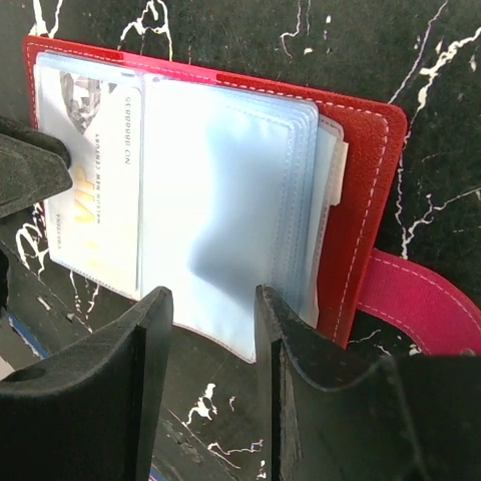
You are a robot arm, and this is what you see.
Query: The pale credit card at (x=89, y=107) — how far ahead of the fingertips along the approach axis?
1) 6.4 centimetres 2) 13.7 centimetres 3) 9.3 centimetres 4) 4.3 centimetres
Result: 1
Query: Could you tell me how far to the left or right the pale credit card is from the fingers?
1) right 4.6 centimetres 2) left 4.6 centimetres
Result: 2
Query: The red card holder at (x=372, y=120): nearer than 18 centimetres to the end effector's fingertips?
1) Yes 2) No
Result: 1
